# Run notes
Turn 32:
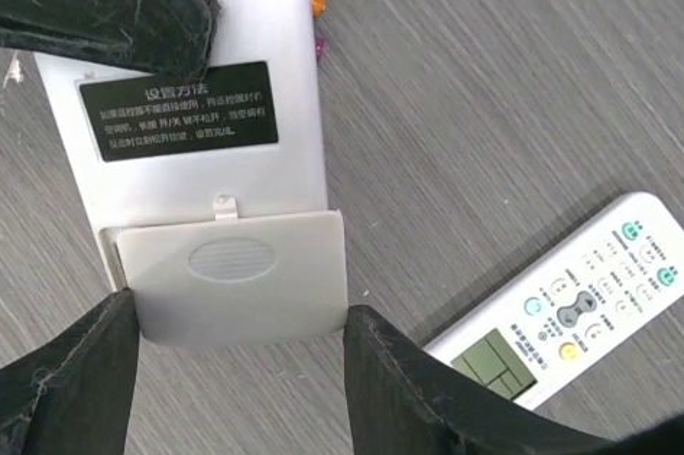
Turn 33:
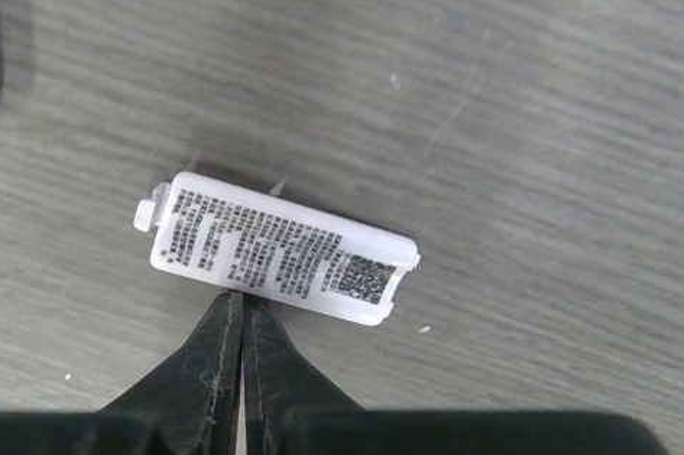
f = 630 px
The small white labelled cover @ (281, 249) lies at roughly 136 mm from the camera.
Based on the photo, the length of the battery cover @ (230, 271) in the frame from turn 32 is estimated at 49 mm.
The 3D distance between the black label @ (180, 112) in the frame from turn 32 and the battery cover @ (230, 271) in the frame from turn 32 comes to 40 mm.
